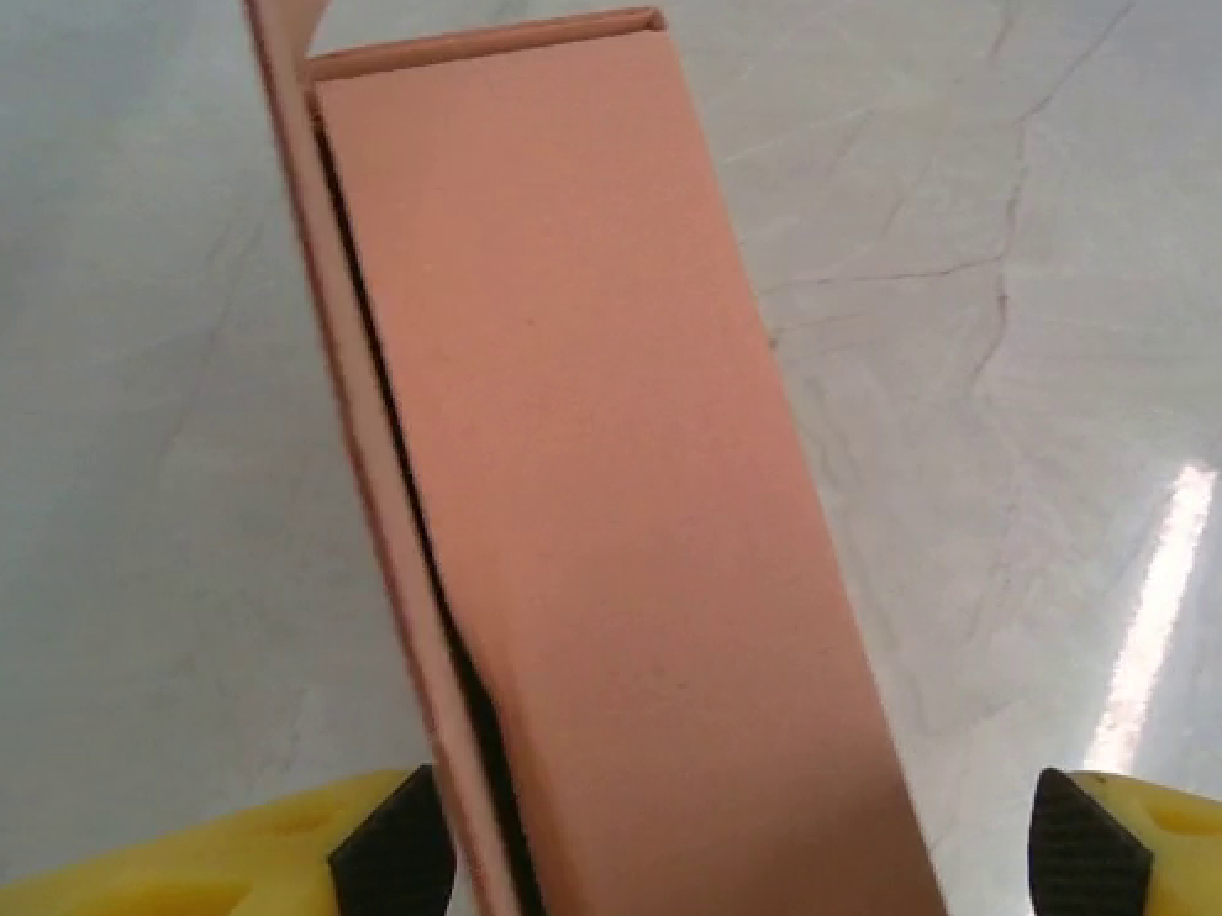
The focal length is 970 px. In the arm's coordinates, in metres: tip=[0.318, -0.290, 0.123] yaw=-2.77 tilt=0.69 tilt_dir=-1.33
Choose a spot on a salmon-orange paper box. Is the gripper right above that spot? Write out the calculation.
Salmon-orange paper box: pixel (603, 482)
Going straight down, the gripper lands at: (742, 824)
Gap right in the image ≈ -0.013 m
Gap up in the image ≈ 0.032 m
Image right, in the arm's axes = (cos(yaw), sin(yaw)) = (cos(-2.77), sin(-2.77)) = (-0.932, -0.363)
Image up, in the arm's axes = (-sin(yaw), cos(yaw)) = (0.363, -0.932)
Move = gap right * image right + gap up * image up = -0.013 * (-0.932, -0.363) + 0.032 * (0.363, -0.932) = (0.024, -0.025) m
Target = tip + move = (0.318, -0.290) + (0.024, -0.025) = (0.342, -0.315) m
Distance to move = sqrt(0.024^2 + (-0.025)^2) = 0.035 m
Lined up (within 0.02 m)? 0.035 >= 0.02, so no
